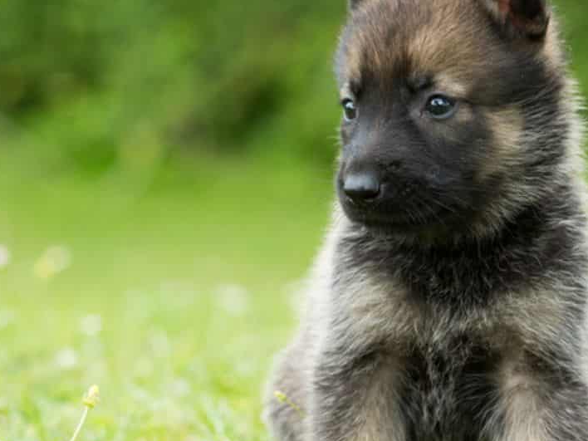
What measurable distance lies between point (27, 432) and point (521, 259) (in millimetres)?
1826

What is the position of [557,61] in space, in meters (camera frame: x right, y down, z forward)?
(0.75, -0.45, 3.66)

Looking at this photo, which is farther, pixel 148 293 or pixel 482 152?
pixel 148 293

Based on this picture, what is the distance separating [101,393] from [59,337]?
117cm

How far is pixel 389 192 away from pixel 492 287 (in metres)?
0.40

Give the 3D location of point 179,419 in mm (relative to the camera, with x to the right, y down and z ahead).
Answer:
(-409, 713, 4585)

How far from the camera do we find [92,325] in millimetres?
6097

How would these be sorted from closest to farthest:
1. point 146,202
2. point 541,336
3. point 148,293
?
point 541,336 < point 148,293 < point 146,202

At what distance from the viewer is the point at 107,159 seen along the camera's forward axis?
42.8 ft

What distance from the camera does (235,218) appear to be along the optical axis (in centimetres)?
1202

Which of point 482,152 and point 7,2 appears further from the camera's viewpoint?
point 7,2

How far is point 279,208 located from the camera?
40.3ft

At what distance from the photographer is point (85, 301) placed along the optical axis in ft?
26.1

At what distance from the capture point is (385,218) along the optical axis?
3.31 metres

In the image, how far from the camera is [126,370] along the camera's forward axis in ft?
17.7

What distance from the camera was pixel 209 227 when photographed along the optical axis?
1173 centimetres

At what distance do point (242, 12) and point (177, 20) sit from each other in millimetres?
697

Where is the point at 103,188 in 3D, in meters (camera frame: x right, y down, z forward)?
(-1.90, -0.32, 12.76)

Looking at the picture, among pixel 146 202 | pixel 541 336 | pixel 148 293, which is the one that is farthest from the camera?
pixel 146 202

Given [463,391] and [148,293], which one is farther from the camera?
[148,293]

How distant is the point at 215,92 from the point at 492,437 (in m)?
10.1

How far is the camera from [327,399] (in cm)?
340

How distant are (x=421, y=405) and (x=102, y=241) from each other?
811 centimetres
